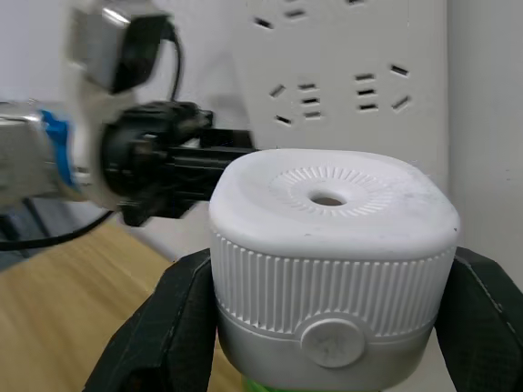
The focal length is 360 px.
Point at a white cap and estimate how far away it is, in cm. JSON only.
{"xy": [334, 243], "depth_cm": 6.5}
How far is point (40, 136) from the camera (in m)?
0.179
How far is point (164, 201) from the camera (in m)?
0.186
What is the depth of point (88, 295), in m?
0.457
